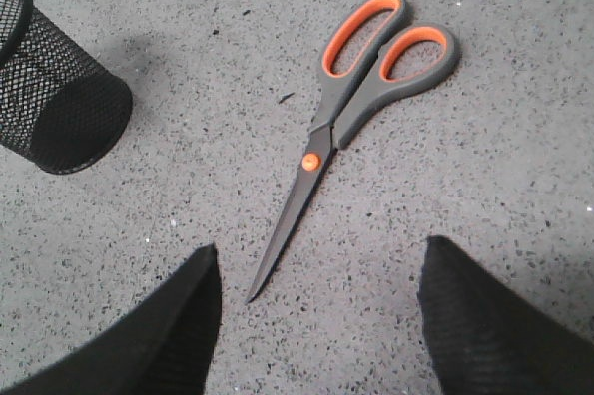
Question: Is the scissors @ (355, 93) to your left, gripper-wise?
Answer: No.

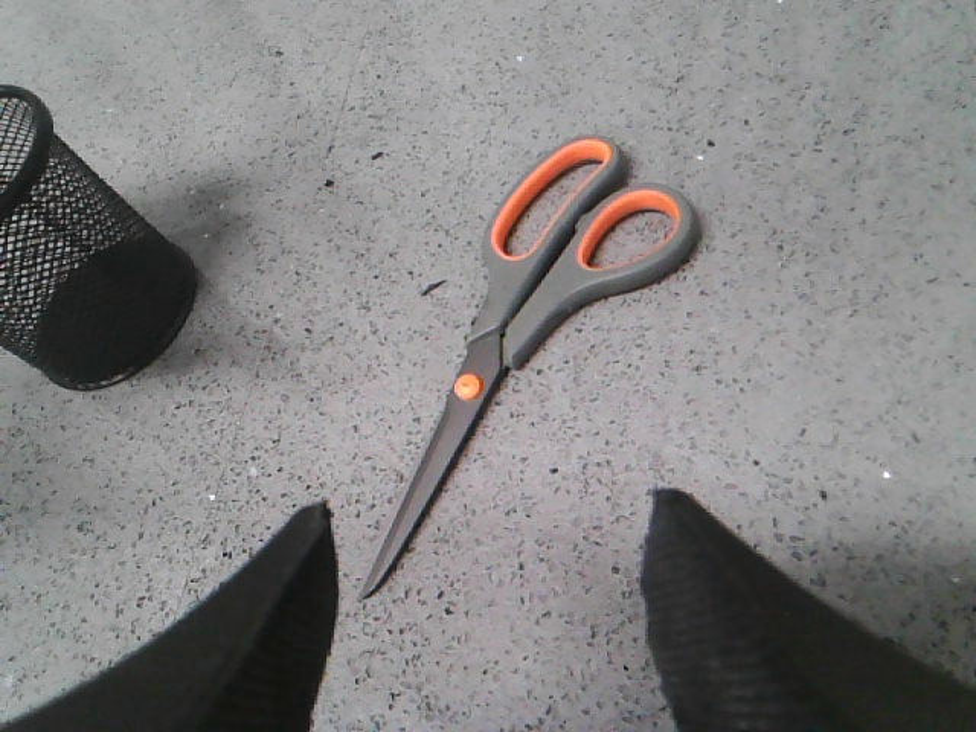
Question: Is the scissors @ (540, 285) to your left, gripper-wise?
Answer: No.

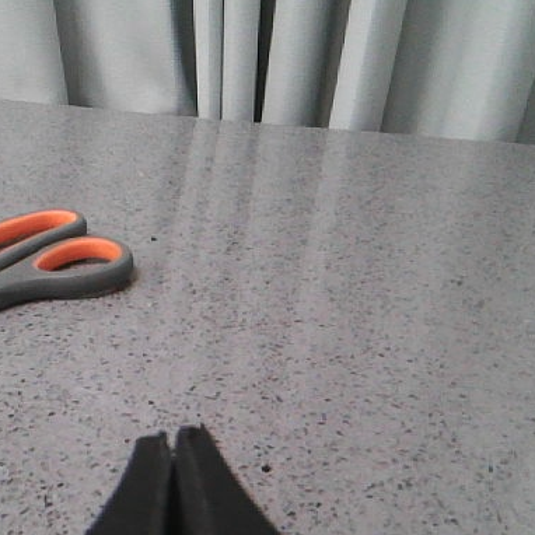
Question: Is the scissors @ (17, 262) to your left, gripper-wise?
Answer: Yes.

